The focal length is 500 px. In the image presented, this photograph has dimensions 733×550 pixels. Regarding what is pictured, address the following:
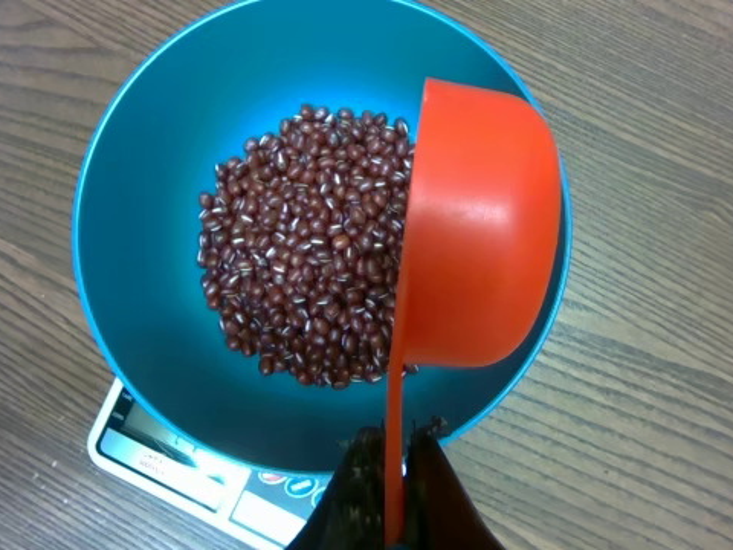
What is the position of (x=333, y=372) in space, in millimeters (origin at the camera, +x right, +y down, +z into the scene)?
(-13, 41, 211)

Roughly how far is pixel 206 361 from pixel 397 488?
149mm

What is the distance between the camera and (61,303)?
10.81 inches

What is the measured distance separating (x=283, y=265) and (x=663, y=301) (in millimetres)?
201

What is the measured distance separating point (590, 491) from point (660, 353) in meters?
0.082

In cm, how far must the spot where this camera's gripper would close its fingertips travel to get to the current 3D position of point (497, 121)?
7.1

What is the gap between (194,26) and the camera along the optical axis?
173 millimetres

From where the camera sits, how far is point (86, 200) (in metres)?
0.171

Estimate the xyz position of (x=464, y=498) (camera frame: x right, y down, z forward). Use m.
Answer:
(0.013, 0.030, 0.066)

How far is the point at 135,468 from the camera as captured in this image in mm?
248

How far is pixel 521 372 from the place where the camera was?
0.156 meters

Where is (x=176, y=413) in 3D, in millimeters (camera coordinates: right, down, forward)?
(-62, 45, 168)

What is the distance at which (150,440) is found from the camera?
24.7 centimetres

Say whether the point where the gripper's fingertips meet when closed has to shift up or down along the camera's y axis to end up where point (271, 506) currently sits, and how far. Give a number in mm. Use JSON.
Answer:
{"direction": "down", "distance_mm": 76}

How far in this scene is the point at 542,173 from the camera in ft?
0.335

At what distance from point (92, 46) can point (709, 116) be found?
13.86 inches

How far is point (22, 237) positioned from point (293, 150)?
0.167 m

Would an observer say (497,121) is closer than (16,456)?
Yes

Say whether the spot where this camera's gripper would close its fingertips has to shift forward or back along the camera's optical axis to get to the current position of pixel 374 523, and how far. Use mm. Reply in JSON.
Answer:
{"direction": "back", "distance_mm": 33}

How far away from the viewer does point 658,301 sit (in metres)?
0.255

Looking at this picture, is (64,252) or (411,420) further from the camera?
(64,252)

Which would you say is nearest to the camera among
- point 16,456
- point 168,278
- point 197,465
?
point 168,278

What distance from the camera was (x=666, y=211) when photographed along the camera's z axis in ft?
0.854

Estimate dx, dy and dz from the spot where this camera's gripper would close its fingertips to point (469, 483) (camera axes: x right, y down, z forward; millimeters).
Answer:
(46, 73, 157)

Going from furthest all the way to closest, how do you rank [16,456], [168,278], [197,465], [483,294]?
[16,456] > [197,465] > [168,278] > [483,294]

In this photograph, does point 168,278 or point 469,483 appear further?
point 469,483
